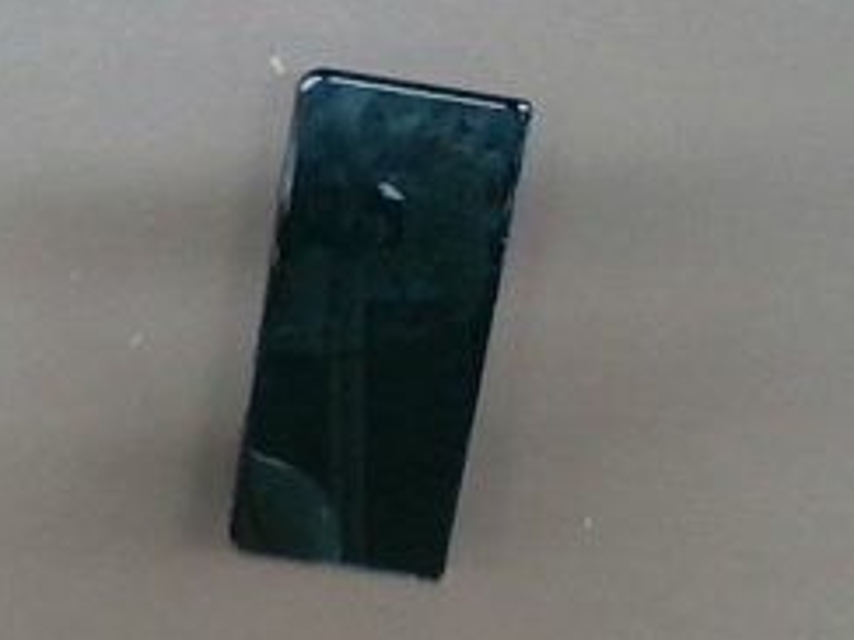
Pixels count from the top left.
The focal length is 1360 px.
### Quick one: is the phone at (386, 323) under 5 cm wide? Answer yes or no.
No.

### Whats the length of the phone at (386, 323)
15.4 cm end to end.

